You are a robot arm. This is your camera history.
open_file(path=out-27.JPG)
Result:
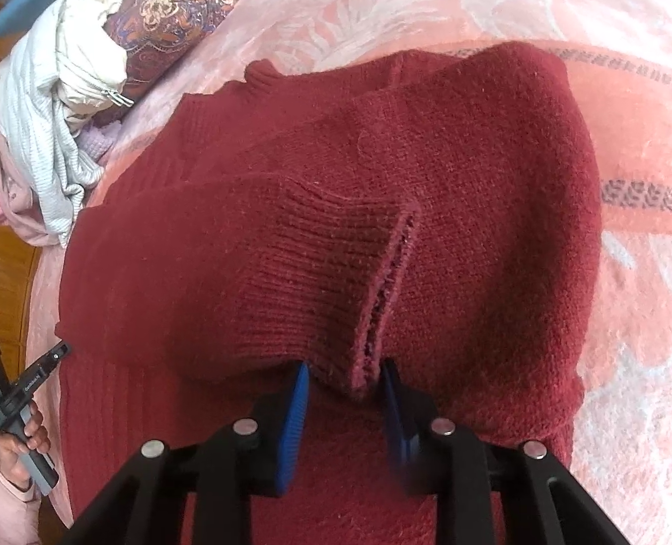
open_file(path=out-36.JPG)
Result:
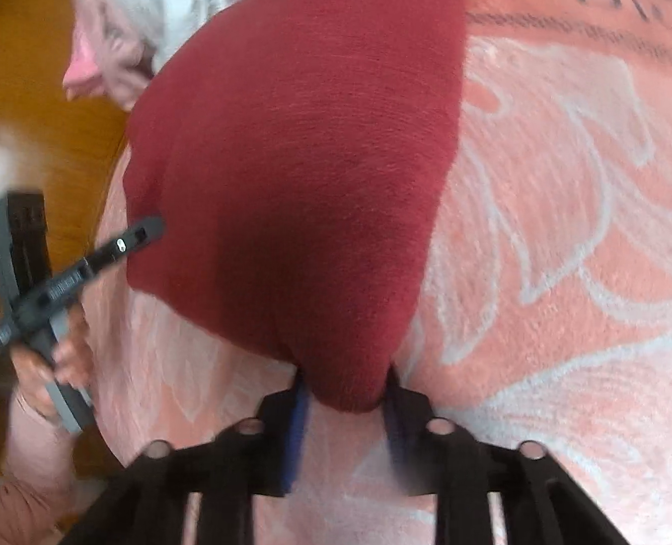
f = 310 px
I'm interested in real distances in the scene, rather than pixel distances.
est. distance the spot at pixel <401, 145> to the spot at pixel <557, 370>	95 mm
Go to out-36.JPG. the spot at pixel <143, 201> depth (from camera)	200 mm
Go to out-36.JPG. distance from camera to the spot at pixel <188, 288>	167 mm
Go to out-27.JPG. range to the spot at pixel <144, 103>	383 mm
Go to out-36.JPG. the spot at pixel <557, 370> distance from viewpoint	82 mm
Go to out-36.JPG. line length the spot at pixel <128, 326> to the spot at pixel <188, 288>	226 mm
